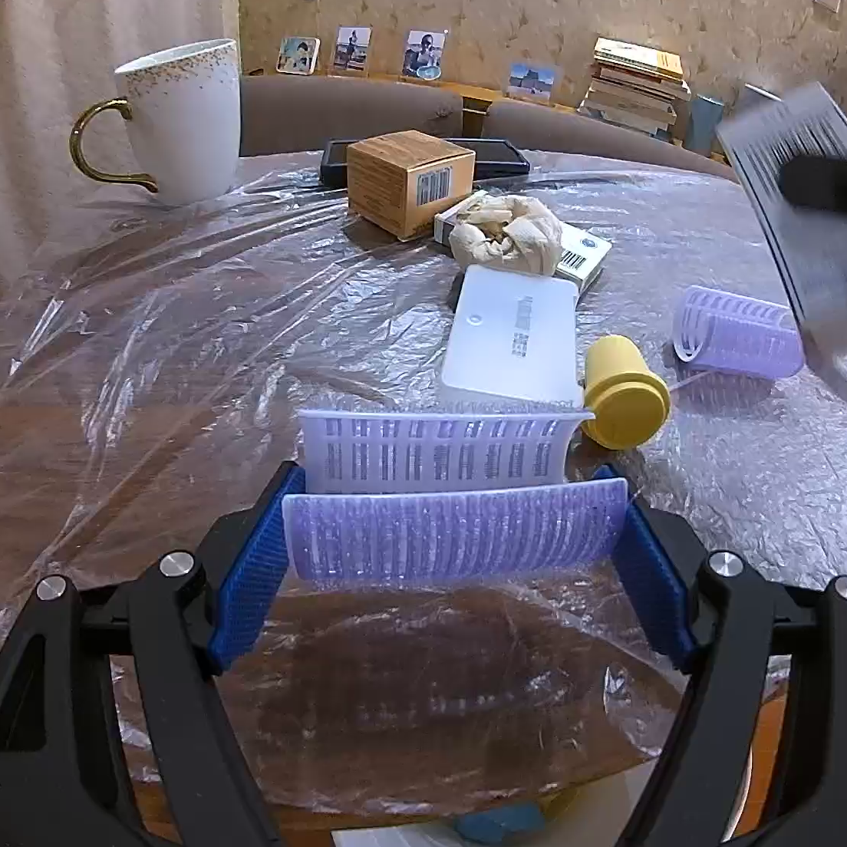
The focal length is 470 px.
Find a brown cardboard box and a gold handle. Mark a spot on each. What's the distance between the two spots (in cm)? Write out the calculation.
Brown cardboard box: pixel (403, 178), depth ≈ 24.5 cm
Gold handle: pixel (109, 105), depth ≈ 20.9 cm
Gap across the image ≈ 19.9 cm
Depth gap = 24.5 − 20.9 = 3.6 cm
Distance = √(gap across the image² + depth gap²) = √(19.9² + 3.6²) = 20.2 cm
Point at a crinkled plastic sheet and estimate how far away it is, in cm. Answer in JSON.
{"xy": [126, 399], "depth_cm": 17.3}
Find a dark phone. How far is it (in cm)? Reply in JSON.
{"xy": [497, 156], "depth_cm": 34.1}
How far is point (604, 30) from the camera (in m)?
1.023
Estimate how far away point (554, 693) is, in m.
0.112
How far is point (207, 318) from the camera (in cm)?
21.3
